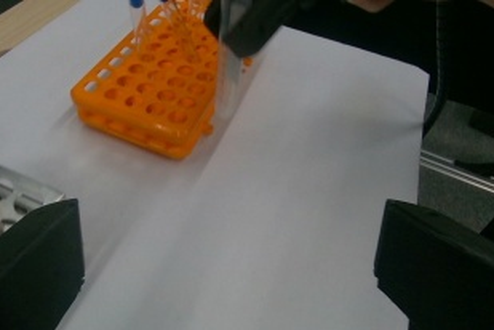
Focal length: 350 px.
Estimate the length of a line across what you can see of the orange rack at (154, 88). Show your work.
Actual size ≈ 13.9 cm
Edges: (125, 39), (210, 129)
Size in pixels = sqrt((210 - 125)^2 + (129 - 39)^2) = 124 px
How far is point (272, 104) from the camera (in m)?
0.41
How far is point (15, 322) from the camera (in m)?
0.07
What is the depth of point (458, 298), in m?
0.07
